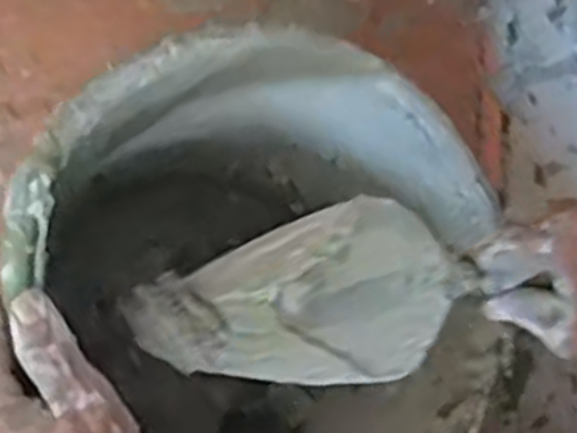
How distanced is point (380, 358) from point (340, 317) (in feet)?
0.097

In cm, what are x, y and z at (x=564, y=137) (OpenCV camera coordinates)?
(23.7, -6.8, 82.3)

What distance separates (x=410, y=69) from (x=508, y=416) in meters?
0.313

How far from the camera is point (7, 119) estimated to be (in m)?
0.870

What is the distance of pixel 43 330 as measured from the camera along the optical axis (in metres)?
0.496

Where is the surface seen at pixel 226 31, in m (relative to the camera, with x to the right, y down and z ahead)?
(-0.033, -0.107, 0.585)

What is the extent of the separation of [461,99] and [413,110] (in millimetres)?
229

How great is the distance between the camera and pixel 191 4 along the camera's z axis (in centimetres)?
89.3

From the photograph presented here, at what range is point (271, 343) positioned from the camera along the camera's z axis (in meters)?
0.524

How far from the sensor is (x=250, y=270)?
0.528 meters

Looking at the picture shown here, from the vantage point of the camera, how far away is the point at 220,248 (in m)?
0.763

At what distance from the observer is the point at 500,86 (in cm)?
84.1

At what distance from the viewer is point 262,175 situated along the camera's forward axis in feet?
2.395

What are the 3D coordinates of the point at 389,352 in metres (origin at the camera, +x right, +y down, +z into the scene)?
(0.052, 0.068, 0.497)

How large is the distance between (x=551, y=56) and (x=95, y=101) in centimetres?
45.1

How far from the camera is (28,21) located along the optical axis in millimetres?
898
